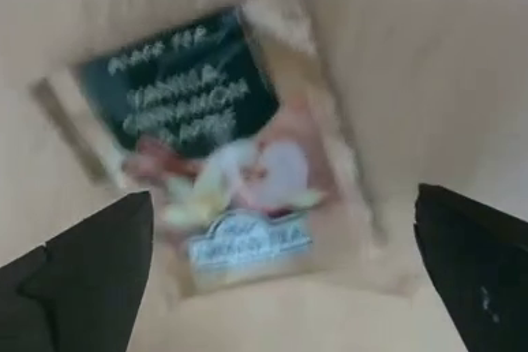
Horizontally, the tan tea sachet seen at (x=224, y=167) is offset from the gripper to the left.
